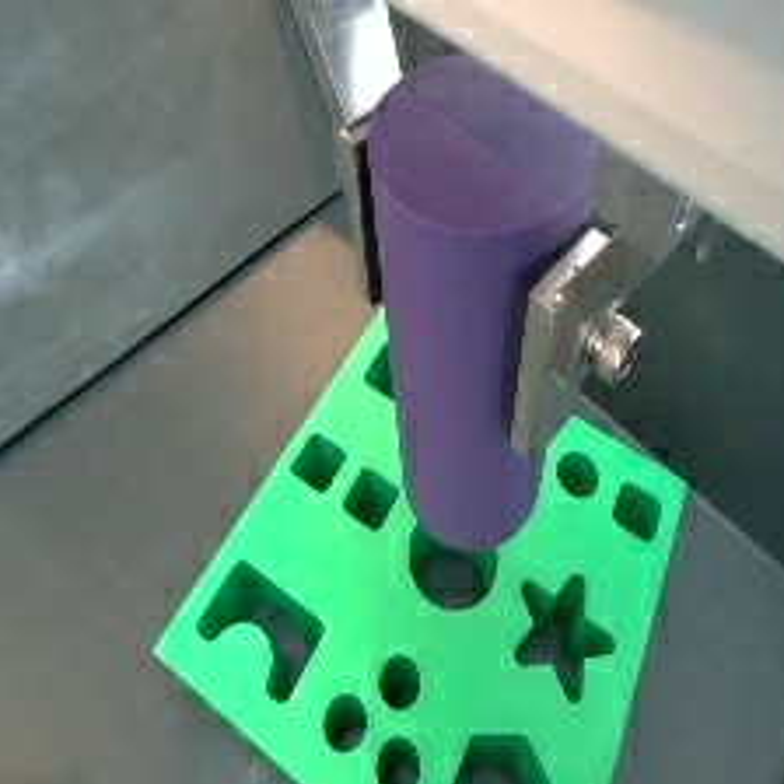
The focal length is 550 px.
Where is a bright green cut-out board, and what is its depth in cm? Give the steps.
Pixel: (320, 551)
Edge pixels: (254, 498), (621, 731)
Size in pixels = √((621 − 254)² + (731 − 498)²) = 435 px
Physical size ≈ 22.7 cm
Distance = focal length × physical size / size in pixels = 550 × 22.7 / 435 = 28.7 cm
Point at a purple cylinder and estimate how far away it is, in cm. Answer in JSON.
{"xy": [477, 183], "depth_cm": 11.4}
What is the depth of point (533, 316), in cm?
11.3
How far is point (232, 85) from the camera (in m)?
0.481
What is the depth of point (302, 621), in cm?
32.1
